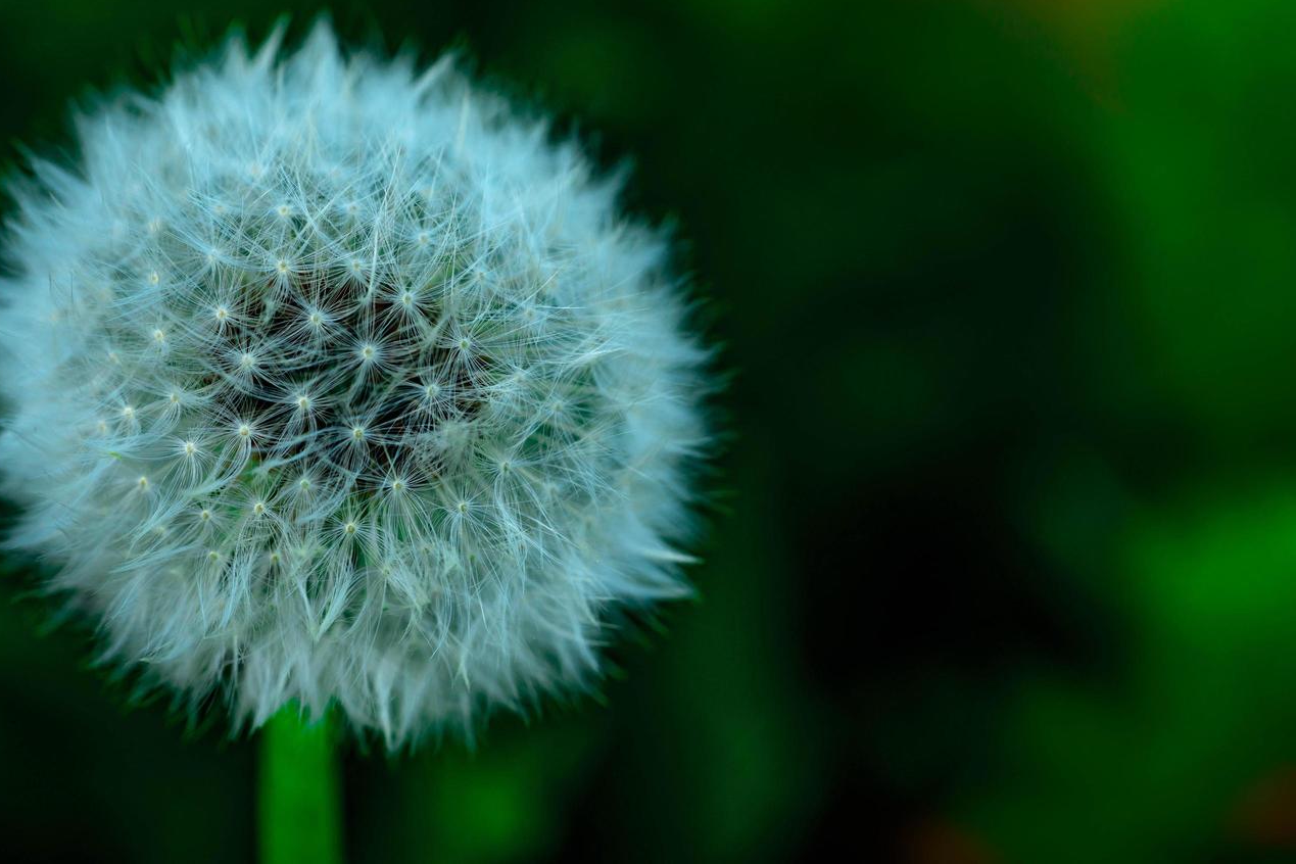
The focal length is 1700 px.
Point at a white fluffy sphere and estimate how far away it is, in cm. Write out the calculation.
Location: (335, 391)
Opposite edges: (11, 224), (683, 560)
Apparent size = sqrt((683 - 11)^2 + (560 - 224)^2) = 751 px
Actual size: about 4.4 cm
Depth = focal length * actual size / apparent size = 1700 * 4.4 / 751 = 10.0 cm
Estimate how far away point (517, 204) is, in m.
0.103
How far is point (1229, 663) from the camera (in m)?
0.131
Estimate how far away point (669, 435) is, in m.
0.109
